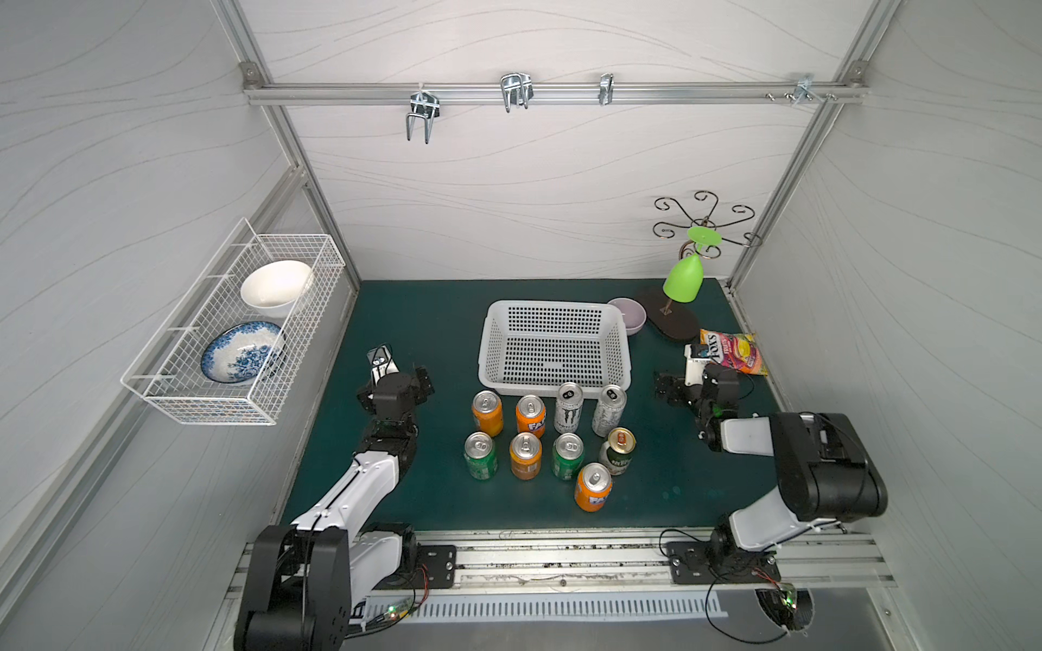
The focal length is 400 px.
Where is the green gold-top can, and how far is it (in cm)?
(615, 452), 78.8 cm
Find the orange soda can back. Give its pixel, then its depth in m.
(526, 447), 0.788 m
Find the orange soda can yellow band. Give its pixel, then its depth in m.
(488, 410), 0.845 m
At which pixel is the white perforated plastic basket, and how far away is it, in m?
(522, 339), 1.102 m
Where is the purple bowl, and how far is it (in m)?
(634, 313), 1.121 m
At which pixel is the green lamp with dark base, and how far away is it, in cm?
(678, 319), 114.0 cm
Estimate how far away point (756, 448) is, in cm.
60.9
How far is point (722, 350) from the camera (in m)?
1.048
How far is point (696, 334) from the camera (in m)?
1.108
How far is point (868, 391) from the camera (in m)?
0.792
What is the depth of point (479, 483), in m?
0.856
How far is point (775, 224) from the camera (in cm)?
109.2
